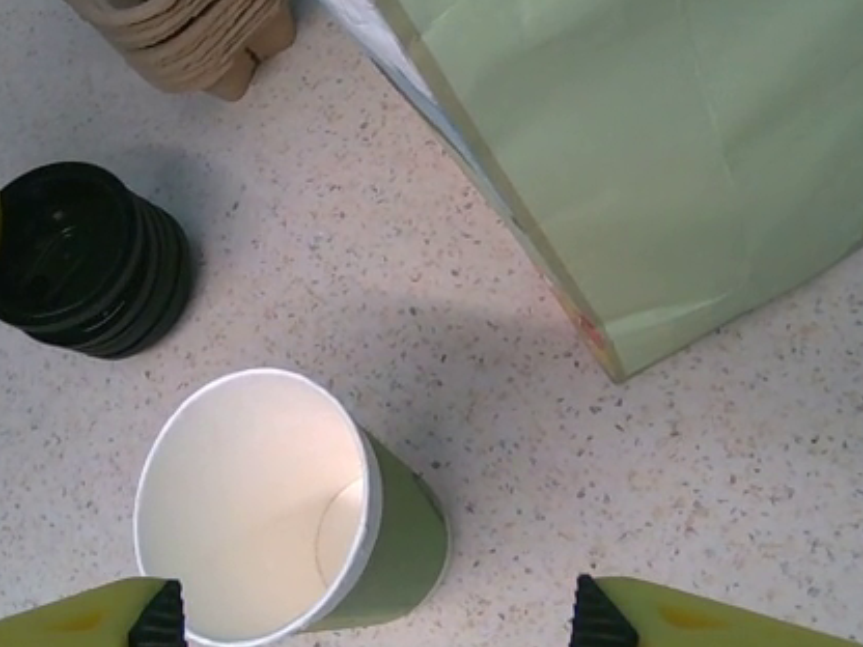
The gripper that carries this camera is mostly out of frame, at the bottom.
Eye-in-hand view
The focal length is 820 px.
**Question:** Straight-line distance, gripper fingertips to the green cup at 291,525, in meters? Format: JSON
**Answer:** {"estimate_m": 0.260}

